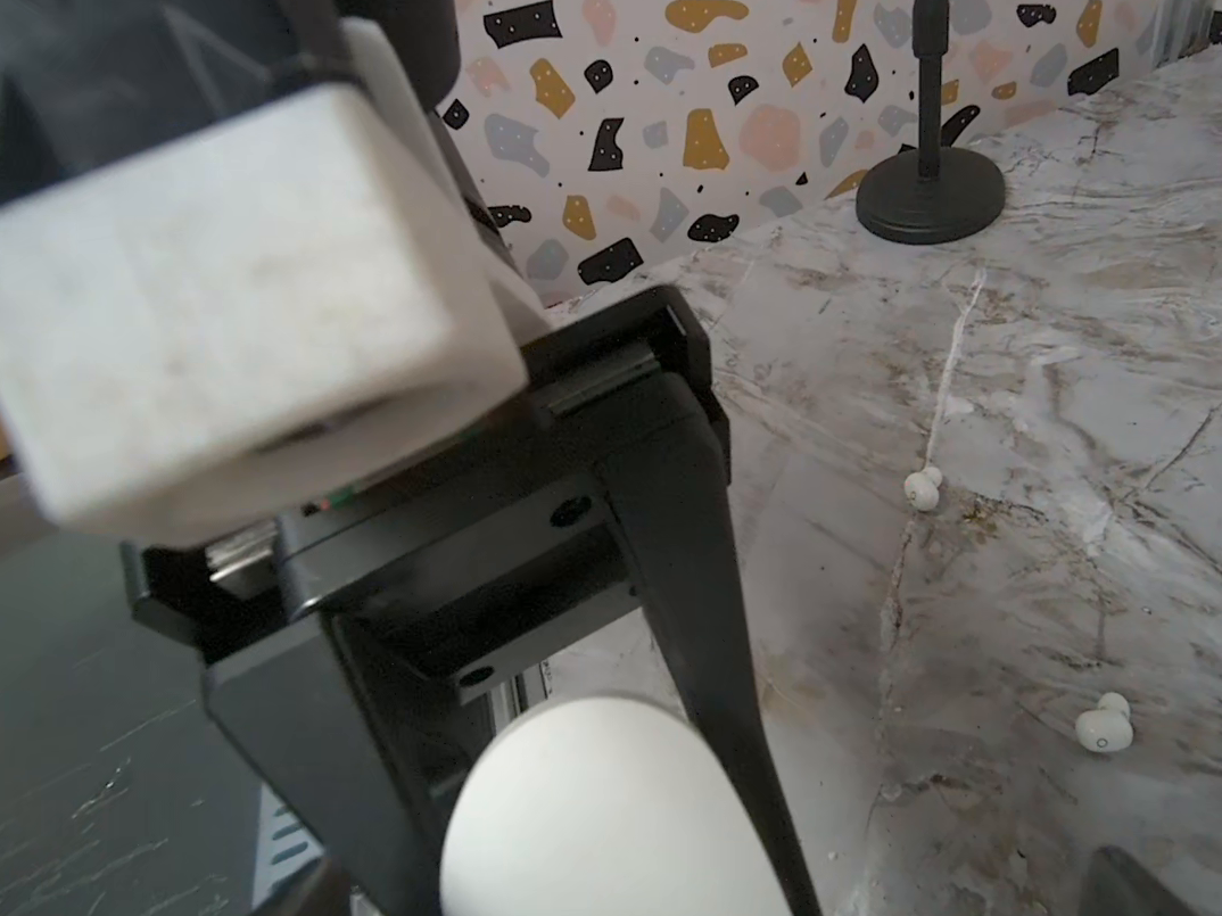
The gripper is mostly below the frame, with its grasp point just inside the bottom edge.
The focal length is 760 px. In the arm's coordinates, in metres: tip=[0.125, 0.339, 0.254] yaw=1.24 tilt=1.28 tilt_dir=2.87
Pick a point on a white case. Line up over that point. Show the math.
White case: at (610, 880)
Spot straight below the gripper: (725, 904)
Error right in the picture ≈ -0.014 m
Error up in the picture ≈ 0.001 m
Picture right, in the arm's axes = (cos(yaw), sin(yaw)) = (cos(1.24), sin(1.24)) = (0.325, 0.946)
Picture up, in the arm's axes = (-sin(yaw), cos(yaw)) = (-0.946, 0.325)
Move = error right × picture right + error up × picture up = -0.014 × (0.325, 0.946) + 0.001 × (-0.946, 0.325) = (-0.005, -0.013) m
Goal = tip + move = (0.125, 0.339) + (-0.005, -0.013) = (0.120, 0.326) m
Length of the move = √((-0.005)² + (-0.013)²) = 0.014 m
Lined up to begin with (within 0.02 m)? 0.014 < 0.02, so yes
